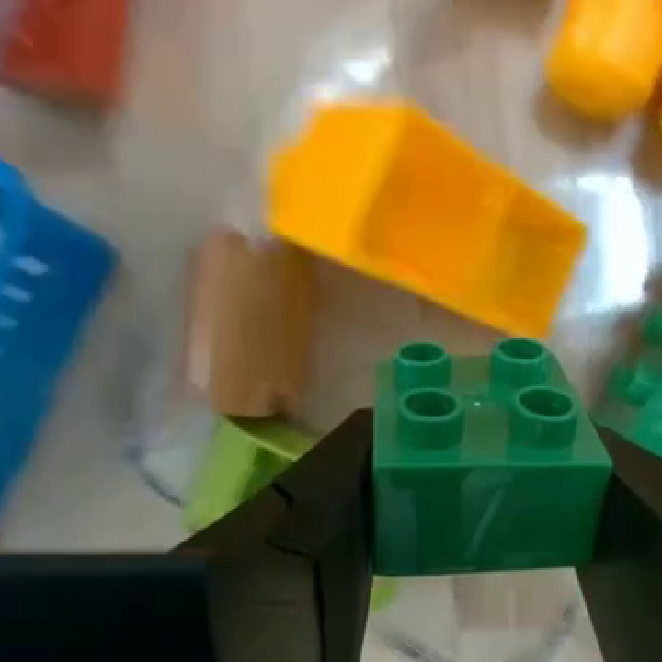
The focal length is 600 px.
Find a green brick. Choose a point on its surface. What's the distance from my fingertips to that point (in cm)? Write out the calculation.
Where the fingertips would meet: pixel (474, 438), depth ~ 10.9 cm
Green brick: pixel (491, 456), depth ~ 7.9 cm
Ahead = object depth - fingertip depth = 7.9 - 10.9 = -3.0 cm
Right of the fingertips ~ -0.1 cm
Down from the fingertips ~ -0.2 cm
Total distance = sqrt(ahead**2 + right**2 + down**2) = sqrt((-3.0)**2 + (-0.1)**2 + (-0.2)**2) = 3.0 cm
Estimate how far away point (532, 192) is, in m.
0.131
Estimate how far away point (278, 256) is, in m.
0.153
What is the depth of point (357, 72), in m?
0.172
